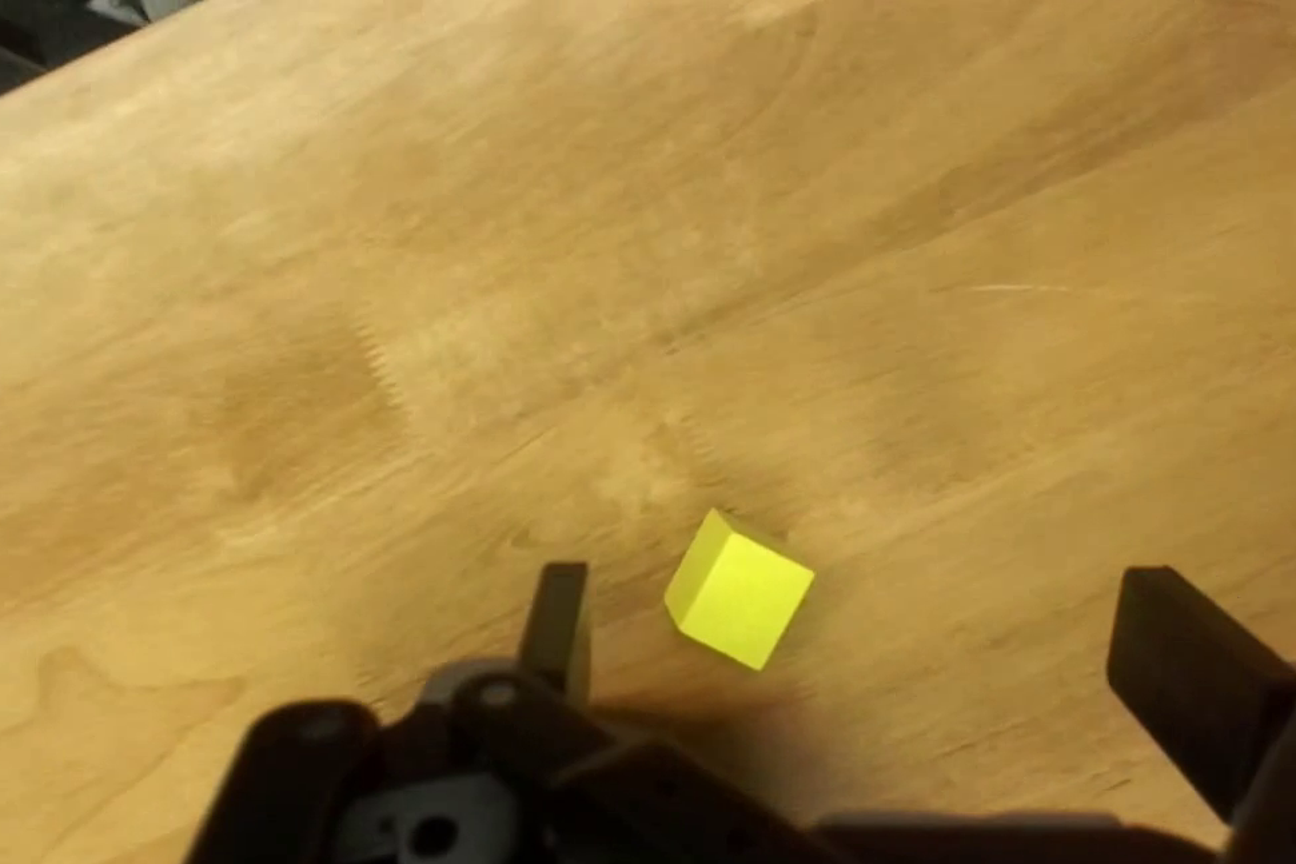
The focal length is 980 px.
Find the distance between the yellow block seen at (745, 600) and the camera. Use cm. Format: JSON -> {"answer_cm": 29}
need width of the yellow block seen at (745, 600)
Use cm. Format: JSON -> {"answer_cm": 4}
